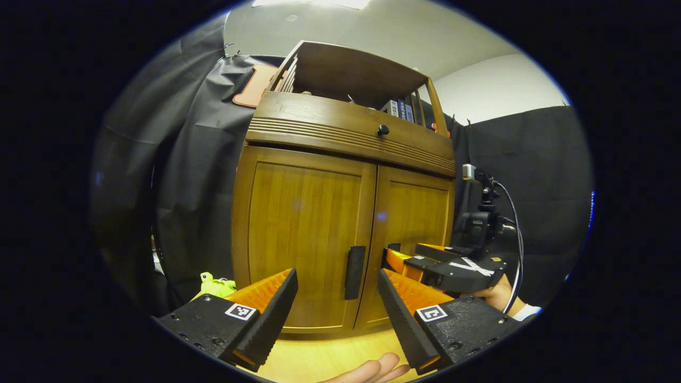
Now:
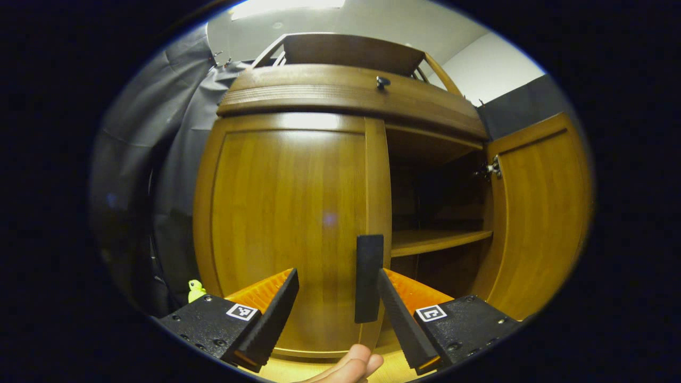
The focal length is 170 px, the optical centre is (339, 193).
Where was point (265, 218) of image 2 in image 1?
[291, 232]
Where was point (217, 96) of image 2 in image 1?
[222, 91]
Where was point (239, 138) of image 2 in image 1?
[269, 169]
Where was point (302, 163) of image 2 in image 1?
[318, 196]
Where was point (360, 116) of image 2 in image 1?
[360, 161]
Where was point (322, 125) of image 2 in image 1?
[332, 167]
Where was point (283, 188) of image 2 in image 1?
[304, 212]
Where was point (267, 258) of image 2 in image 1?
[290, 258]
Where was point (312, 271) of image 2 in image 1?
[319, 268]
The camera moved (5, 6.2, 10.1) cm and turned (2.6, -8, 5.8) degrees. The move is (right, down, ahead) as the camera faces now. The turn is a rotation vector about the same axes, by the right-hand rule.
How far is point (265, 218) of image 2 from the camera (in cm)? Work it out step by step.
Match in image 1: (291, 232)
Lens distortion: small
Without the rotation = (291, 232) rotated by (-2.6, 8, -5.8) degrees = (320, 242)
Disparity in x = 320 - 265 = 55 px
Pixels from centre = 320 - 339 = -19 px
Depth = (focal length · move right - pixels from centre · move ahead) / disparity = (170 · 5 - (-19) · 10.1) / 55 = (850 - (-191.9)) / 55 = 1041.9 / 55 = 18.9 cm
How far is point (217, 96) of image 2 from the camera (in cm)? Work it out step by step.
Match in image 1: (222, 91)
Lens distortion: too large to triangulate
Depth by eye ≈ 48.2 cm
